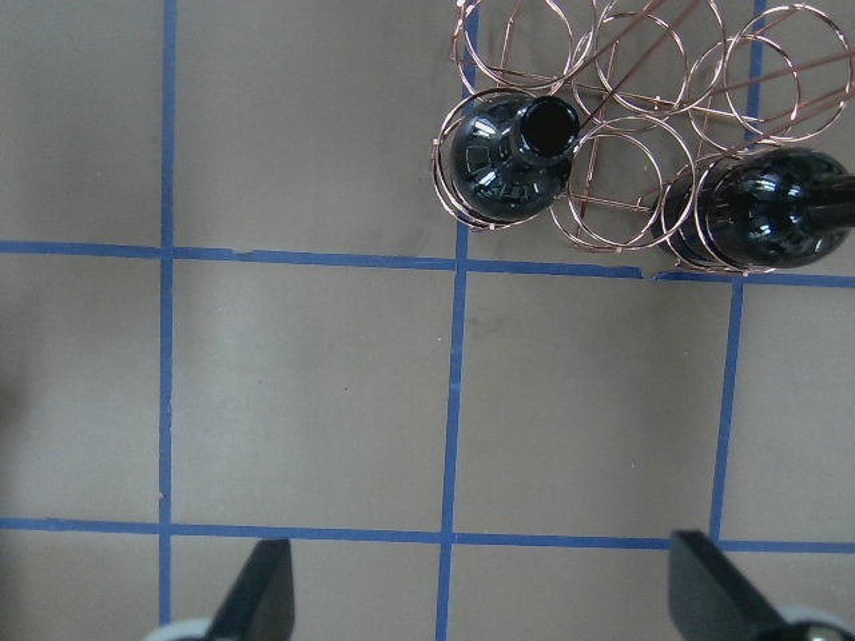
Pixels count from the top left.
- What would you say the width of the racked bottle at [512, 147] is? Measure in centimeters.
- Maybe 6.7 centimeters.
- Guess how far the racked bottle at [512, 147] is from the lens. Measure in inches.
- About 11.0 inches.
